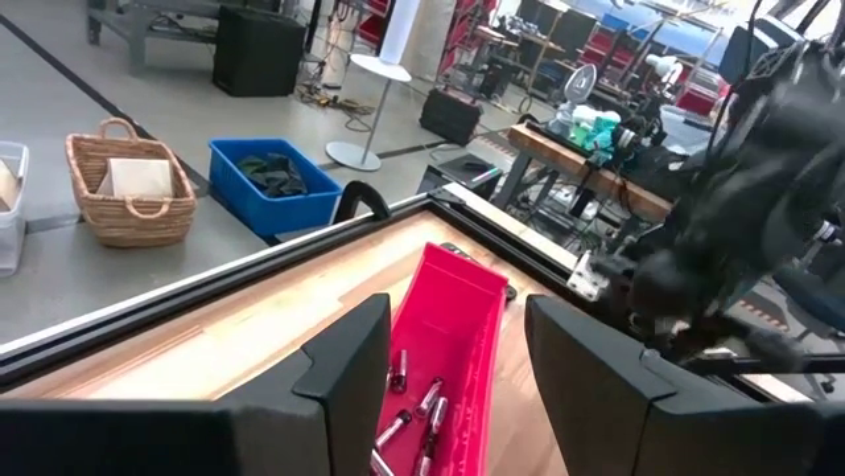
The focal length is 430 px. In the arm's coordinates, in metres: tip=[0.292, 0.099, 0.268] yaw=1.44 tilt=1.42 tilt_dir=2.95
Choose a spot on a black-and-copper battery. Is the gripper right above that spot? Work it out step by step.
Black-and-copper battery: pixel (424, 409)
Going straight down, the gripper lands: below the image
Gap right in the image: about 0.082 m
Gap up in the image: about 0.197 m
Image right, in the arm's axes = (cos(yaw), sin(yaw)) = (cos(1.44), sin(1.44)) = (0.130, 0.991)
Image up, in the arm's axes = (-sin(yaw), cos(yaw)) = (-0.991, 0.130)
Move = gap right * image right + gap up * image up = 0.082 * (0.130, 0.991) + 0.197 * (-0.991, 0.130) = (-0.185, 0.107) m
New position = tip + move = (0.292, 0.099) + (-0.185, 0.107) = (0.107, 0.206) m
Length of the move = sqrt((-0.185)^2 + 0.107^2) = 0.214 m
Lined up (within 0.02 m)? 0.214 >= 0.02, so no
